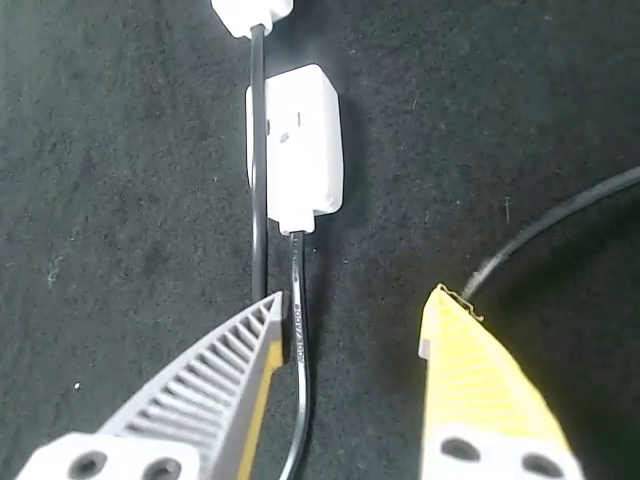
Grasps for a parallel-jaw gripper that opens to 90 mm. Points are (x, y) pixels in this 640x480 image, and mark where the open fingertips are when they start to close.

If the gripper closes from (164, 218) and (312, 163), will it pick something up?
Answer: No

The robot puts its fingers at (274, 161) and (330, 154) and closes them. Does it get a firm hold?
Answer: No

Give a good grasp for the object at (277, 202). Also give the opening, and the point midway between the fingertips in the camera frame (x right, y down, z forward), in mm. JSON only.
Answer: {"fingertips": [[239, 191], [371, 169]], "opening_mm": 52, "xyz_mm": [-3, -19, 164]}

